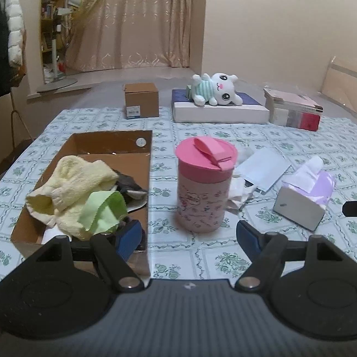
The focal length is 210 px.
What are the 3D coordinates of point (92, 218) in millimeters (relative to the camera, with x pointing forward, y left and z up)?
(266, 121, -56)

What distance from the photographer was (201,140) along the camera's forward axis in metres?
0.290

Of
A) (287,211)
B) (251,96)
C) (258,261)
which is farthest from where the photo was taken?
(251,96)

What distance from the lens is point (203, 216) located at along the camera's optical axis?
0.318 metres

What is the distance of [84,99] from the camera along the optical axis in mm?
935

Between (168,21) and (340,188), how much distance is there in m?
2.160

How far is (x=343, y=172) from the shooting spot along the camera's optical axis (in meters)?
0.477

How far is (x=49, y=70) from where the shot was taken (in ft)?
4.841

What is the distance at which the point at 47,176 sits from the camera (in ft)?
1.145

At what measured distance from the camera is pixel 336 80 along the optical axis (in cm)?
129.9

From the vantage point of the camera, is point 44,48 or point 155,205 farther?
point 44,48

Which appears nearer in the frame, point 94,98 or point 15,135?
point 94,98

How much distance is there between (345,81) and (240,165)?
170.4 cm

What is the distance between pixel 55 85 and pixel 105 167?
1601 mm

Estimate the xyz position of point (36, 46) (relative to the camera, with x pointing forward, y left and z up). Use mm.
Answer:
(1191, 1291, 1150)

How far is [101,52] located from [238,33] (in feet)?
4.832

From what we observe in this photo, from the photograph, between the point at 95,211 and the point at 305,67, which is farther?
the point at 305,67

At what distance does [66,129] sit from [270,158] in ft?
2.208

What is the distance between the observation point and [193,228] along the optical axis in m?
0.338

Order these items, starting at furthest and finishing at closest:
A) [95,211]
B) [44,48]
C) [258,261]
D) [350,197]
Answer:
[44,48] → [350,197] → [95,211] → [258,261]

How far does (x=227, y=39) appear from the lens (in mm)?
1254

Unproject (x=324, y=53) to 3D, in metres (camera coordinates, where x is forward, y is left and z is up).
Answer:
(1.273, -1.349, 1.170)

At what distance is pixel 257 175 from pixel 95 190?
348 mm
